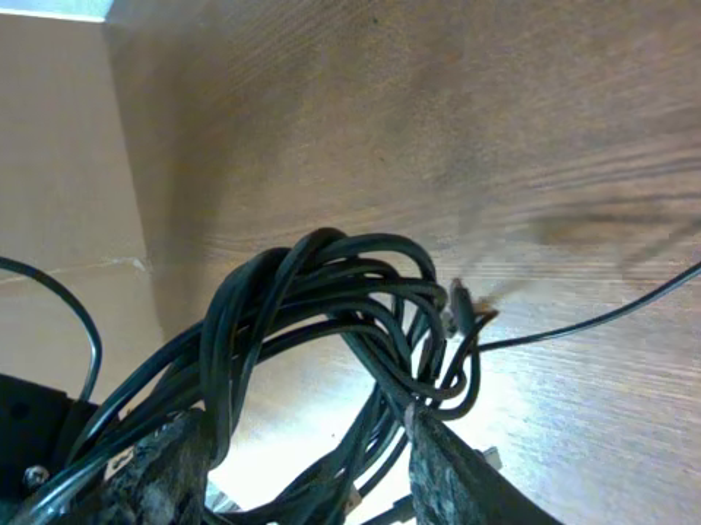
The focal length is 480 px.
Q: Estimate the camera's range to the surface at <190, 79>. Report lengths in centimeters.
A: 55.8 centimeters
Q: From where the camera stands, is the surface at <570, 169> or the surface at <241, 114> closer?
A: the surface at <570, 169>
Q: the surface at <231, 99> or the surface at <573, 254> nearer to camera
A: the surface at <573, 254>
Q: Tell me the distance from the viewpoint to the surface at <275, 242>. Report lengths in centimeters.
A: 47.5 centimeters
